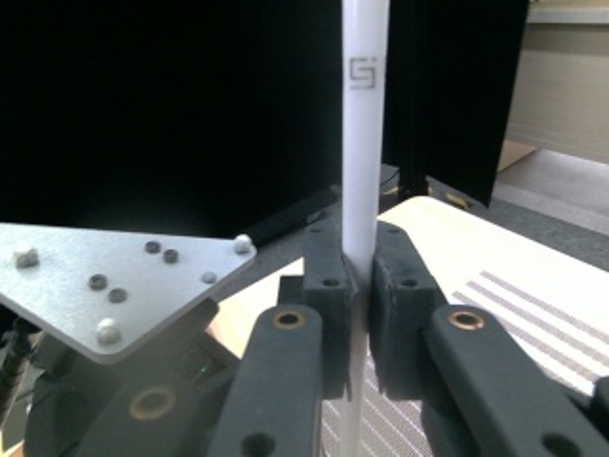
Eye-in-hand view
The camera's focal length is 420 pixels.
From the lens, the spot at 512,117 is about 61.3 in away.
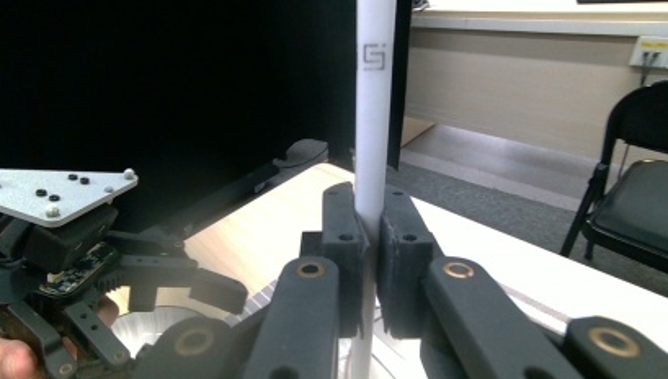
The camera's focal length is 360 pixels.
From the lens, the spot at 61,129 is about 42.0 in away.
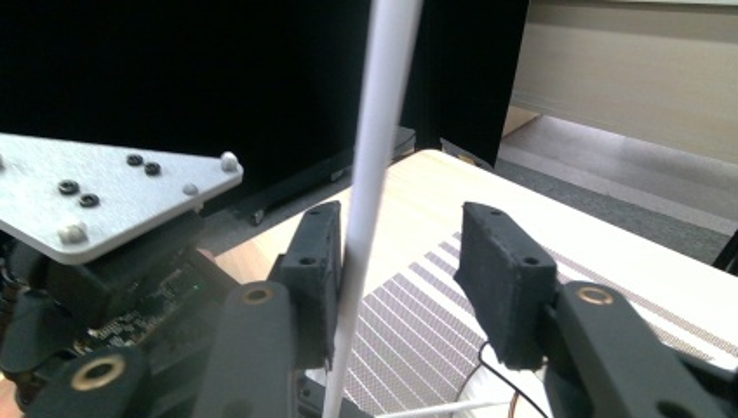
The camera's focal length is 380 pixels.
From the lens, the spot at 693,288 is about 13.2 in away.
